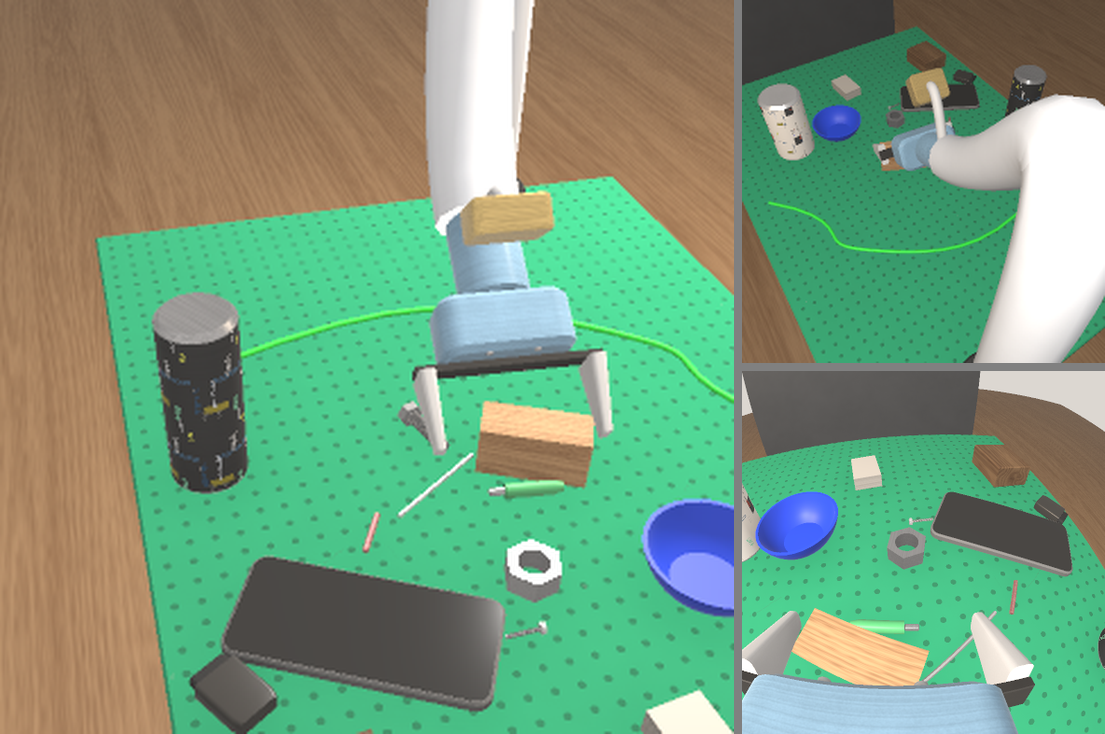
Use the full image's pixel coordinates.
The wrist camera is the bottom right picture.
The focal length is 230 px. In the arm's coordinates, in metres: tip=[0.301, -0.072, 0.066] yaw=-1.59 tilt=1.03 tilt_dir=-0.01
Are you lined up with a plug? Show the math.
Plug: pixel (885, 626)
Going straight down, the gripper lands at: (887, 641)
Offset right in the picture ≈ -0.001 m
Offset up in the picture ≈ 0.009 m
Picture right, in the arm's axes = (cos(yaw), sin(yaw)) = (cos(-1.59), sin(-1.59)) = (-0.019, -1.000)
Picture up, in the arm's axes = (-sin(yaw), cos(yaw)) = (1.000, -0.019)
Move = offset right * picture right + offset up * picture up = -0.001 * (-0.019, -1.000) + 0.009 * (1.000, -0.019) = (0.009, 0.001) m
Goal = tip + move = (0.301, -0.072) + (0.009, 0.001) = (0.310, -0.071) m
Distance to move = sqrt(0.009^2 + 0.001^2) = 0.009 m
Lined up (within 0.02 m)? 0.009 < 0.02, so yes
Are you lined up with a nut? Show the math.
Nut: pixel (906, 540)
Going straight down, the gripper lands at: (887, 641)
Offset right in the picture ≈ 0.016 m
Offset up in the picture ≈ 0.094 m
Picture right, in the arm's axes = (cos(yaw), sin(yaw)) = (cos(-1.59), sin(-1.59)) = (-0.019, -1.000)
Picture up, in the arm's axes = (-sin(yaw), cos(yaw)) = (1.000, -0.019)
Move = offset right * picture right + offset up * picture up = 0.016 * (-0.019, -1.000) + 0.094 * (1.000, -0.019) = (0.094, -0.018) m
Goal = tip + move = (0.301, -0.072) + (0.094, -0.018) = (0.395, -0.090) m
Distance to move = sqrt(0.094^2 + (-0.018)^2) = 0.096 m
Lined up (within 0.02 m)? 0.096 >= 0.02, so no
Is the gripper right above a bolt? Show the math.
Bolt: pixel (917, 520)
Going straight down, the gripper lands at: (887, 641)
Offset right in the picture ≈ 0.028 m
Offset up in the picture ≈ 0.123 m
Picture right, in the arm's axes = (cos(yaw), sin(yaw)) = (cos(-1.59), sin(-1.59)) = (-0.019, -1.000)
Picture up, in the arm's axes = (-sin(yaw), cos(yaw)) = (1.000, -0.019)
Move = offset right * picture right + offset up * picture up = 0.028 * (-0.019, -1.000) + 0.123 * (1.000, -0.019) = (0.122, -0.030) m
Goal = tip + move = (0.301, -0.072) + (0.122, -0.030) = (0.423, -0.102) m
Distance to move = sqrt(0.122^2 + (-0.030)^2) = 0.126 m
Lined up (within 0.02 m)? 0.126 >= 0.02, so no
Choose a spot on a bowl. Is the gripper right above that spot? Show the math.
Bowl: pixel (797, 525)
Going straight down, the gripper lands at: (887, 641)
Offset right in the picture ≈ -0.105 m
Offset up in the picture ≈ 0.122 m
Picture right, in the arm's axes = (cos(yaw), sin(yaw)) = (cos(-1.59), sin(-1.59)) = (-0.019, -1.000)
Picture up, in the arm's axes = (-sin(yaw), cos(yaw)) = (1.000, -0.019)
Move = offset right * picture right + offset up * picture up = -0.105 * (-0.019, -1.000) + 0.122 * (1.000, -0.019) = (0.124, 0.103) m
Goal = tip + move = (0.301, -0.072) + (0.124, 0.103) = (0.425, 0.031) m
Distance to move = sqrt(0.124^2 + 0.103^2) = 0.161 m
Lined up (within 0.02 m)? 0.161 >= 0.02, so no
